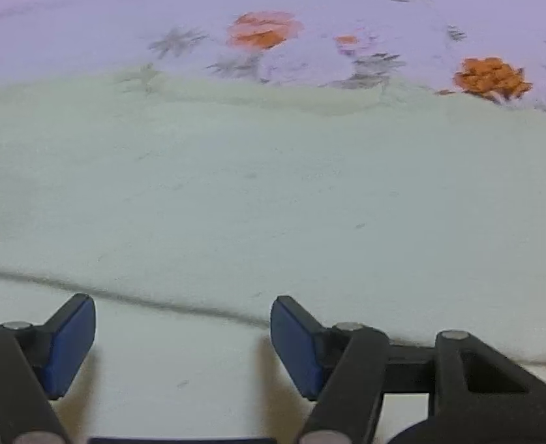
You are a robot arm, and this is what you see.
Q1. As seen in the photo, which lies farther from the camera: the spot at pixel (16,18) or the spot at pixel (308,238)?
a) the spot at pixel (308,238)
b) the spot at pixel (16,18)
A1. b

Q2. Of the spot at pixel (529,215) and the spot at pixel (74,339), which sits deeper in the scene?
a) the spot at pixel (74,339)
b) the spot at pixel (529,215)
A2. b

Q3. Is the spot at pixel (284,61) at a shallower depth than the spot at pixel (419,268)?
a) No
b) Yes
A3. a

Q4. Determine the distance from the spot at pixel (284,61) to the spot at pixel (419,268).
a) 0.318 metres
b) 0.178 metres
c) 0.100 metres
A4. b

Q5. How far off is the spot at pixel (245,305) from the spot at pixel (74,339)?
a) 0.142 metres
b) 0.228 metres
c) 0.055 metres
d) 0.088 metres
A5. d

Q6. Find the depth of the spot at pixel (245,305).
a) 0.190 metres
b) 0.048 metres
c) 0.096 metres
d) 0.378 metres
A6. a

